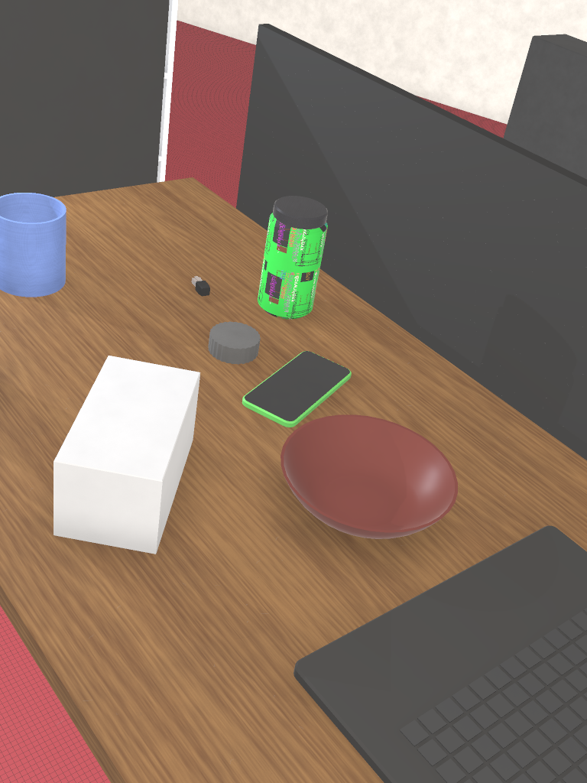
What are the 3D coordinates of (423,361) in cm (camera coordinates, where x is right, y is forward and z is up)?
(16.2, 113.9, 3.8)

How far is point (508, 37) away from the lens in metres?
4.106

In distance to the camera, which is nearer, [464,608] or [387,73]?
[464,608]

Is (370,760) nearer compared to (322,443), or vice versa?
(370,760)

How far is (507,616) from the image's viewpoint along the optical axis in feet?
2.597

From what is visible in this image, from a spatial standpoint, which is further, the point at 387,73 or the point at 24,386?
the point at 387,73

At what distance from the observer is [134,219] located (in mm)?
1340

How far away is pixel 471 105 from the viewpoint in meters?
4.325

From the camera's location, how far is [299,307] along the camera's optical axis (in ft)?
3.804

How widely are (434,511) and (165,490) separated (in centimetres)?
25.9

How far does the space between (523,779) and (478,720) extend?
53 mm

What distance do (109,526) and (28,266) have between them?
1.431 feet

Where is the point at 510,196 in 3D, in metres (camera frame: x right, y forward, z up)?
(0.269, 1.139, 0.242)

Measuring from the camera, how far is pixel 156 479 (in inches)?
29.82

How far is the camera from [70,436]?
0.785 m

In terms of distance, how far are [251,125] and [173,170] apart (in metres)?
1.784

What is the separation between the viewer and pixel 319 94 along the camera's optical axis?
53.75 inches
